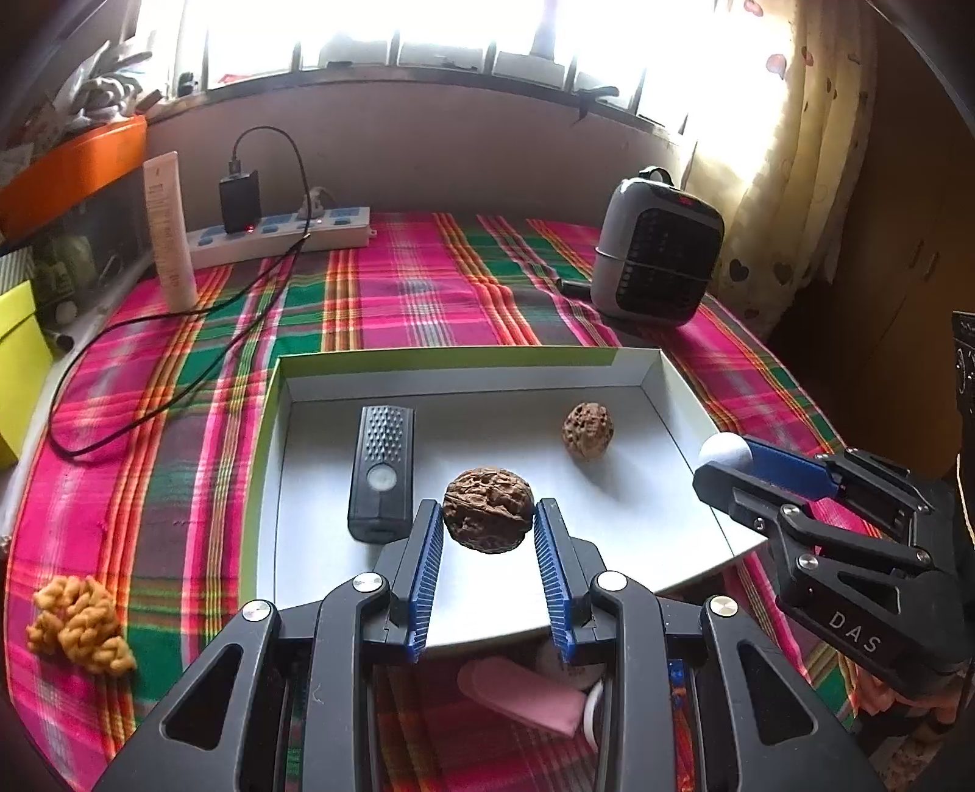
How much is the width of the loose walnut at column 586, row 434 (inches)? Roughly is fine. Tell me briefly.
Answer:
1 inch wide.
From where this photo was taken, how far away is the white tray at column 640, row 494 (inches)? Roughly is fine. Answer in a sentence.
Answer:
I'd say 8 inches.
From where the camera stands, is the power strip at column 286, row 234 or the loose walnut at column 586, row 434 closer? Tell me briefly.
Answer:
The loose walnut.
